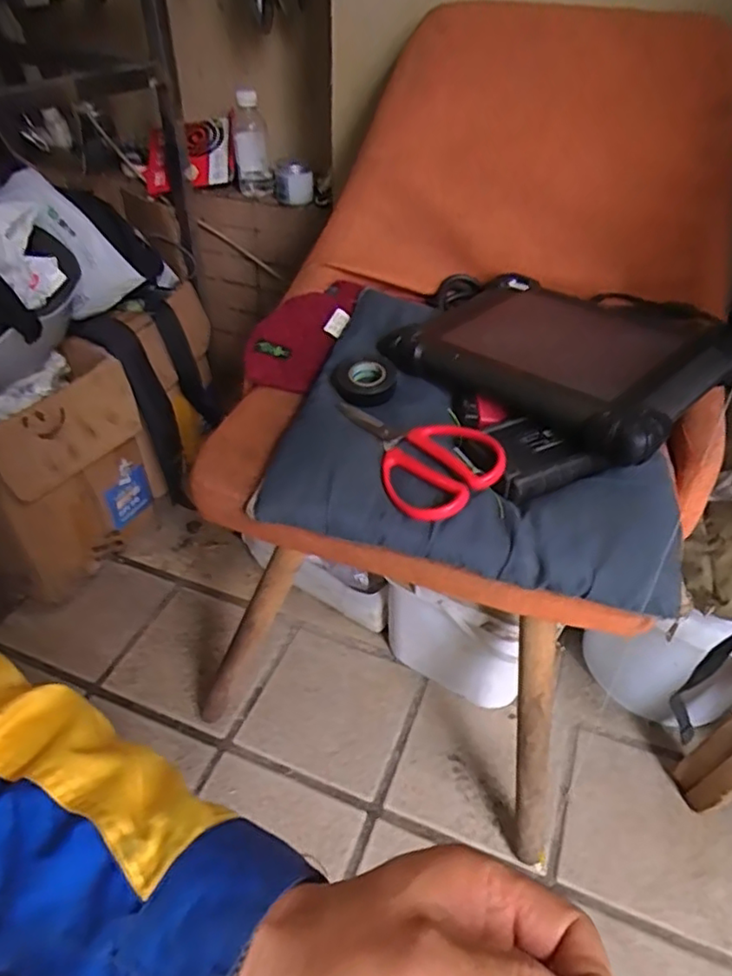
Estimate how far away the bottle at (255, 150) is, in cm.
100.2
